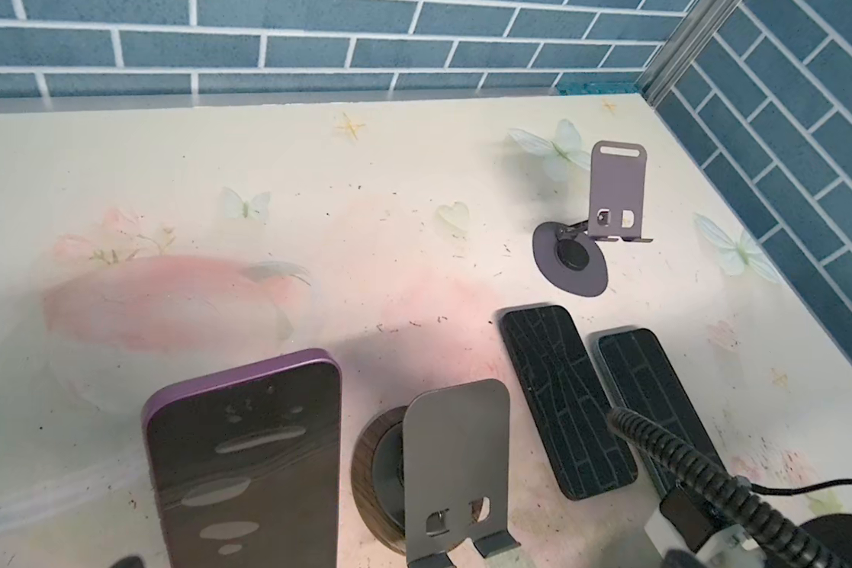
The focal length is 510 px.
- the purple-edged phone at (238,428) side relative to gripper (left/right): Left.
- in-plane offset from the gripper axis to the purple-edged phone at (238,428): 59 millimetres left; 44 millimetres down.
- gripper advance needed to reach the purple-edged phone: 79 millimetres.
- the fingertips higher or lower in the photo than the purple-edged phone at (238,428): Lower.
